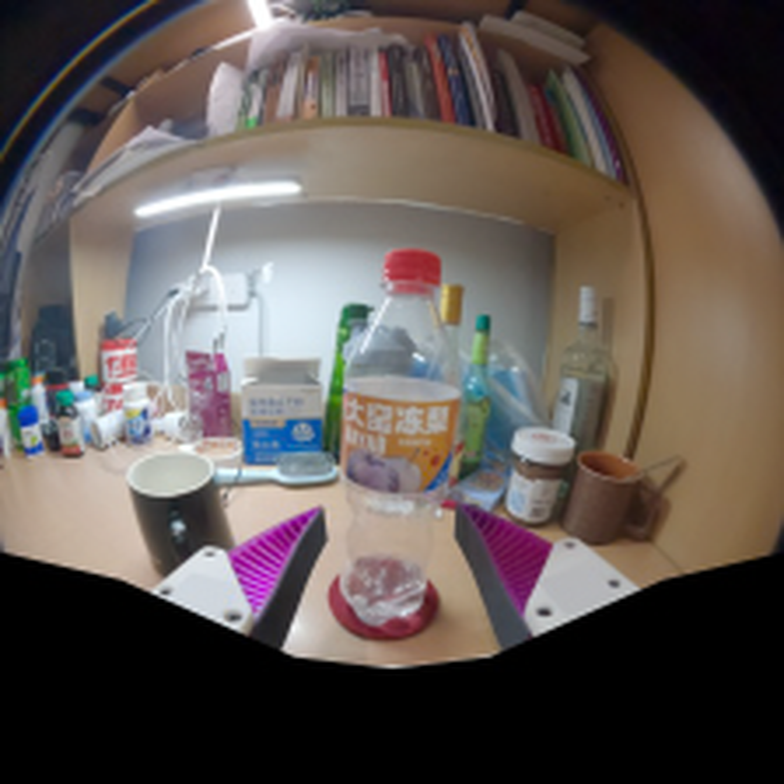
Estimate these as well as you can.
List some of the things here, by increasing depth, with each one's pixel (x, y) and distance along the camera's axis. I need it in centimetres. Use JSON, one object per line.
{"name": "clear plastic bottle", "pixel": [400, 386], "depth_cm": 13.8}
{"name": "black mug", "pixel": [176, 498], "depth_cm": 17.5}
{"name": "red round coaster", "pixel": [400, 628], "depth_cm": 17.9}
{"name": "brown mug", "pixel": [610, 498], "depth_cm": 26.1}
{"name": "clear glass bottle", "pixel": [586, 372], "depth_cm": 36.4}
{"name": "green glass bottle", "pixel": [477, 386], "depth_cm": 41.2}
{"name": "blue and white box", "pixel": [281, 400], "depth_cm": 44.0}
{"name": "green glass bottle", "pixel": [351, 316], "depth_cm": 46.8}
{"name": "pink packet", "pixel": [208, 376], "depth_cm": 47.5}

